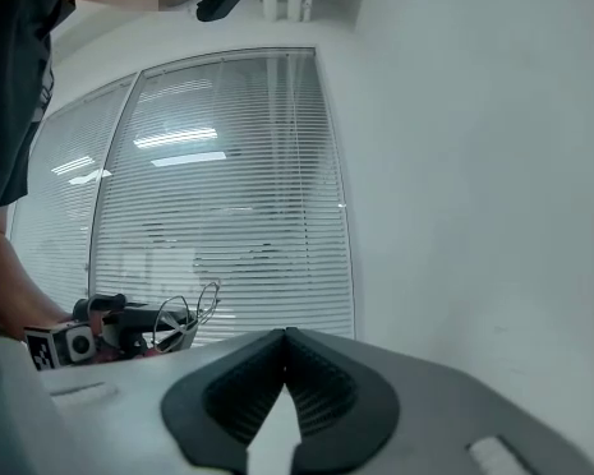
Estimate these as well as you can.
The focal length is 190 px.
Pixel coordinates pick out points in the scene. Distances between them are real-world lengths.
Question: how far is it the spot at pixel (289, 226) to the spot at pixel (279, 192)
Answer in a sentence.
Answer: Going straight from the spot at pixel (289, 226) to the spot at pixel (279, 192) covers 12.5 cm.

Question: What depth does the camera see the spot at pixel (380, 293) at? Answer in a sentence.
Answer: The distance between the camera and the spot at pixel (380, 293) comes out to 56.9 cm.

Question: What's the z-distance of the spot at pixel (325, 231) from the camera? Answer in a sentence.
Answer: The estimated depth of the spot at pixel (325, 231) from the camera is 63.1 cm.

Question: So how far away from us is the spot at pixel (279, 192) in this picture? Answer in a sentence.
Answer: Along the camera's viewing axis, the spot at pixel (279, 192) is 64.0 cm out.

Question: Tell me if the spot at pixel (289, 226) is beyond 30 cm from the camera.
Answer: yes

